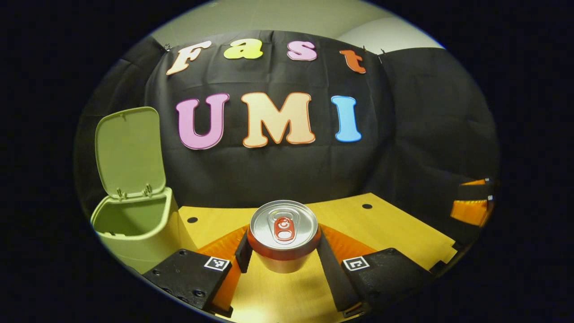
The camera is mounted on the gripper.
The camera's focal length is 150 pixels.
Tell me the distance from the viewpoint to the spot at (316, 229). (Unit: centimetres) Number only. 10.6
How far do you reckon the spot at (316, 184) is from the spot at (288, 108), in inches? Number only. 17.6
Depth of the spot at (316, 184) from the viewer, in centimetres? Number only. 69.7
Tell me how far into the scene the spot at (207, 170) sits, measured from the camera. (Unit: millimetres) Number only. 614
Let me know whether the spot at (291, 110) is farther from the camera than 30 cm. yes
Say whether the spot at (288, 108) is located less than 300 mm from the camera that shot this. no
